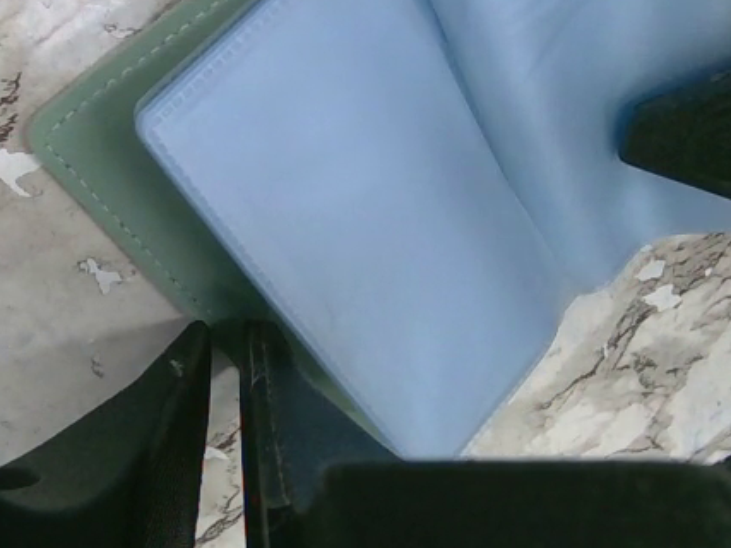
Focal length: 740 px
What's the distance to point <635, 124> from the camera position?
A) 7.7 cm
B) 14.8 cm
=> B
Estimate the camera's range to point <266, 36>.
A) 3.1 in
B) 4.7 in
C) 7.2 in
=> B
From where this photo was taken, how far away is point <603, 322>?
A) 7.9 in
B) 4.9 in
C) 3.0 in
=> A
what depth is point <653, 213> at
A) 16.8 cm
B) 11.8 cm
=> A
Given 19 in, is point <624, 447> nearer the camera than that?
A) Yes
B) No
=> A
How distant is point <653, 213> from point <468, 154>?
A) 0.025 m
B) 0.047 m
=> B
